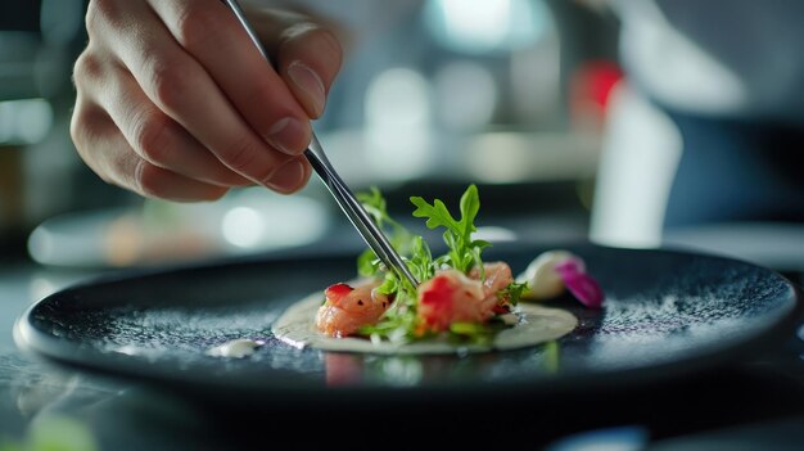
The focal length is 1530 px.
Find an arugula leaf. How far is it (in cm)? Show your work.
Location: (455, 229)
Endpoints: (439, 199), (474, 266)
Span in pixels = sqrt((474 - 439)**2 + (266 - 199)**2) = 76 px
Real span ~ 2.8 cm
Distance from the camera = focal length * real span / span in pixels = 1530 * 2.8 / 76 = 56.4 cm
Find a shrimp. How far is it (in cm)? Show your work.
Location: (463, 297)
Endpoints: (418, 311), (513, 279)
Span in pixels = sqrt((513 - 418)**2 + (311 - 279)**2) = 100 px
Real span ~ 3.4 cm
Distance from the camera = focal length * real span / span in pixels = 1530 * 3.4 / 100 = 52.0 cm
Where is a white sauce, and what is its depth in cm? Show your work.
Location: (505, 339)
Endpoints: (274, 332), (577, 324)
Span in pixels = sqrt((577 - 274)**2 + (332 - 324)**2) = 303 px
Real span ~ 10.8 cm
Distance from the camera = focal length * real span / span in pixels = 1530 * 10.8 / 303 = 54.5 cm
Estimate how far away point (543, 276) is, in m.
0.60
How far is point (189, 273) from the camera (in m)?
0.64
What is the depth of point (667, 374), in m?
0.42
